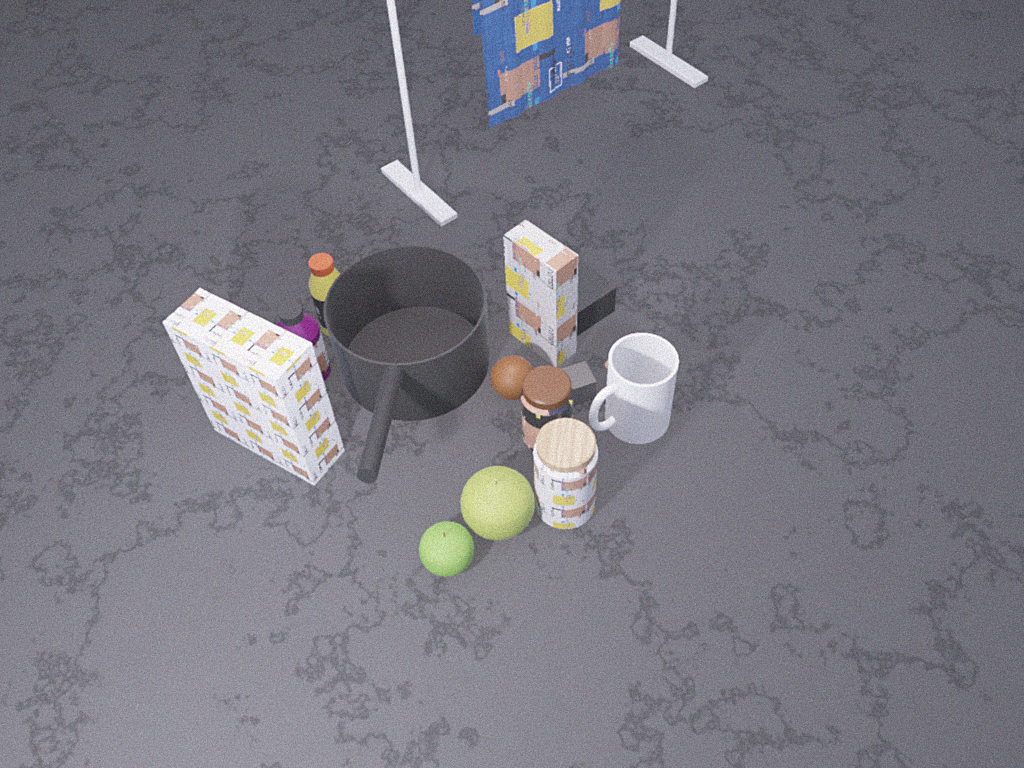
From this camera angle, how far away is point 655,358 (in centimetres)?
117.4

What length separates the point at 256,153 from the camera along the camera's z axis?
1.563 metres

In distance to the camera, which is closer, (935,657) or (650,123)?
(935,657)

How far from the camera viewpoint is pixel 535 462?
105.0 cm

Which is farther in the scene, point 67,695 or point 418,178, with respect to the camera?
point 418,178

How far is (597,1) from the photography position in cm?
145.4

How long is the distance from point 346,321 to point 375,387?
0.454 feet

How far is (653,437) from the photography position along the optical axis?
1.187m

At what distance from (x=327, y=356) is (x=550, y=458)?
0.385 m

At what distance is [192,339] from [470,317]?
38.7 centimetres

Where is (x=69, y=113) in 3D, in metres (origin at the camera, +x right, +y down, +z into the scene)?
(-0.748, -0.457, 1.647)

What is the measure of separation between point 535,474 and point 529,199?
1.805 ft

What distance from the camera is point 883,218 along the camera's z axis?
1418 millimetres

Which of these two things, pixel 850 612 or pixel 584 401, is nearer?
pixel 850 612

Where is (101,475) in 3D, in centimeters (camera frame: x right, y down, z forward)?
(-50.2, 11.2, 119.2)

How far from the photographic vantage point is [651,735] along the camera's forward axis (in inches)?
38.40

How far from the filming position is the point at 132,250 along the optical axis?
143.5 cm
